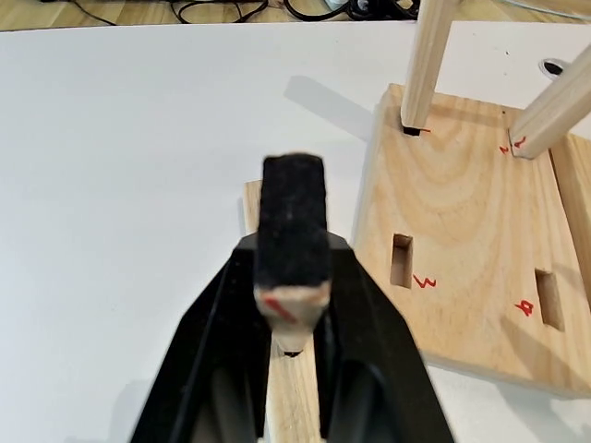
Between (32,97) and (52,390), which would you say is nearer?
(52,390)

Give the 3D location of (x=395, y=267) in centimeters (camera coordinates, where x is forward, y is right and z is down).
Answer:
(17.8, 6.5, 2.4)

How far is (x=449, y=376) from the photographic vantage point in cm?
16.6

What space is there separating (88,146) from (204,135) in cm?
9.3

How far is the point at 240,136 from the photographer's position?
24.9cm

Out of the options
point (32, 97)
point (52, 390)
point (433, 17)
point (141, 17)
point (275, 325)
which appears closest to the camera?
point (275, 325)

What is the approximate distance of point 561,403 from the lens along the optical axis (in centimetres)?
16.2

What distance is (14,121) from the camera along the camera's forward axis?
0.240 metres

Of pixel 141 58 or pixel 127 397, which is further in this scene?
pixel 141 58

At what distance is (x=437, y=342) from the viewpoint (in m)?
0.151

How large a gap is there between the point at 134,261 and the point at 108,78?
203 millimetres

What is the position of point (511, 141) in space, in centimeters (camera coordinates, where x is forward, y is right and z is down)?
(23.0, 17.8, -7.2)

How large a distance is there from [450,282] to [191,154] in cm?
21.4

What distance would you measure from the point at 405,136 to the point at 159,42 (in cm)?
28.3

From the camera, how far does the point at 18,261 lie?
182 millimetres

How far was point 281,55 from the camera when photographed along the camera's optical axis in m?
0.310

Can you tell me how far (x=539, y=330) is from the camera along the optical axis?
15.7cm

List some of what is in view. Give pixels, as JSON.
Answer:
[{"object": "leg", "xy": [291, 387]}]
